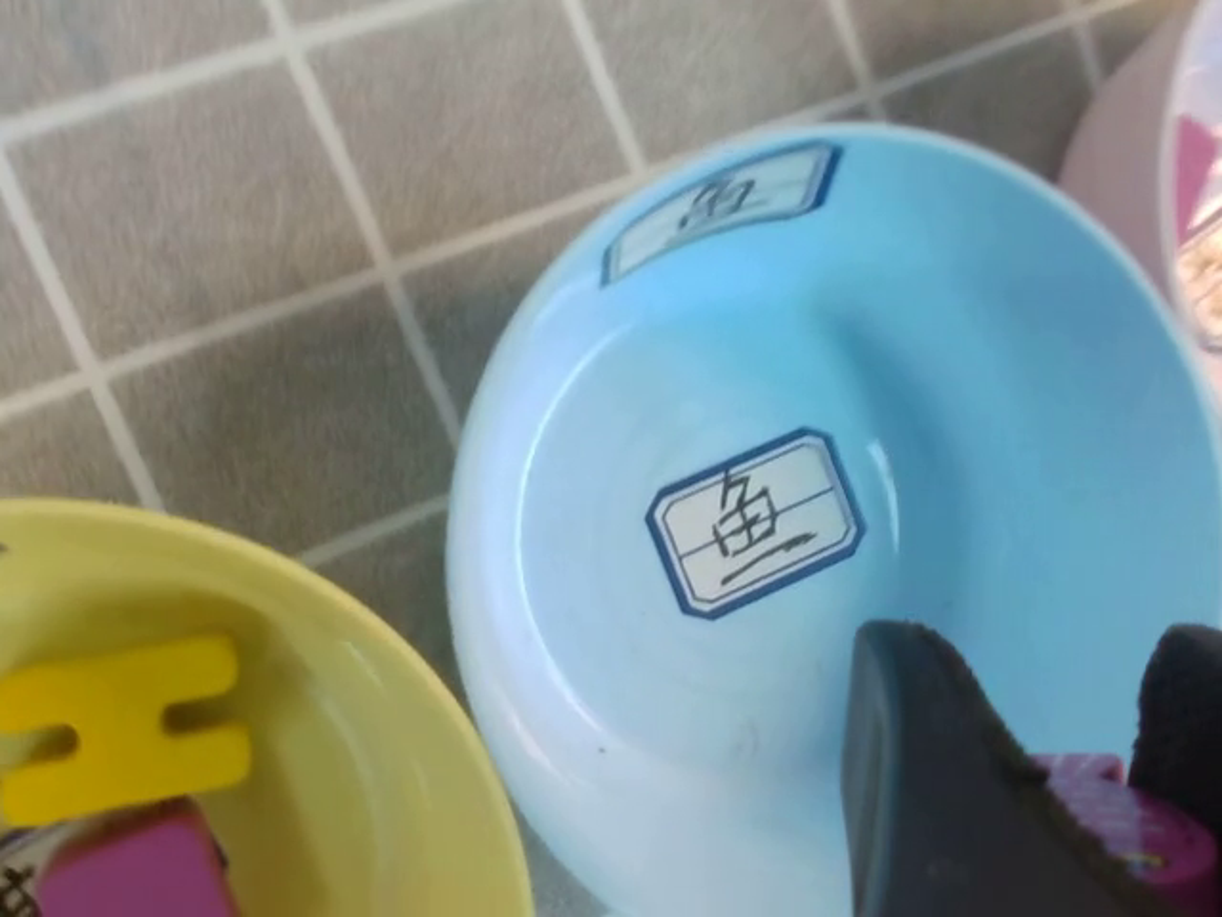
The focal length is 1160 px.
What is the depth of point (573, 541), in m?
0.20
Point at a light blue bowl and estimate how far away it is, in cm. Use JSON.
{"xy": [955, 383], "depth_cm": 20.7}
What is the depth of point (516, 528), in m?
0.20
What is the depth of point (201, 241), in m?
0.19
